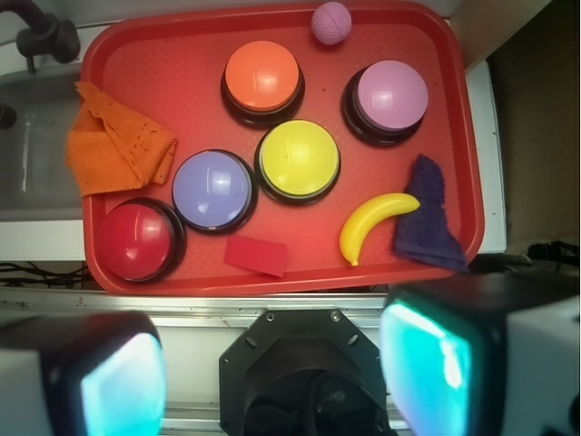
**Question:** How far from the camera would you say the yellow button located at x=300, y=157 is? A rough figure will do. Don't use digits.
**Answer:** Two hundred eighty millimetres.

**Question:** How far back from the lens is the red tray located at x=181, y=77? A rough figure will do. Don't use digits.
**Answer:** Three hundred twenty-four millimetres.

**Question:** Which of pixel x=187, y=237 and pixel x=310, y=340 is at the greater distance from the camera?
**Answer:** Pixel x=187, y=237.

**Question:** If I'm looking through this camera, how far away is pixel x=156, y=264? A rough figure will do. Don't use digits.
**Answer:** Two hundred seventy-five millimetres.

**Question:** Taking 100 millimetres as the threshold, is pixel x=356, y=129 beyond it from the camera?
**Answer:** Yes.

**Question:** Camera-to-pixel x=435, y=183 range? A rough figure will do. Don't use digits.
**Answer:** Two hundred ninety-seven millimetres.

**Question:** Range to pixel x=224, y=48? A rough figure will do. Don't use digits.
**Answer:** Three hundred twenty-seven millimetres.

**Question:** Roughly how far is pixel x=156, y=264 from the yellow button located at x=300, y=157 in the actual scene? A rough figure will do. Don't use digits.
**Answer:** One hundred sixty-six millimetres.

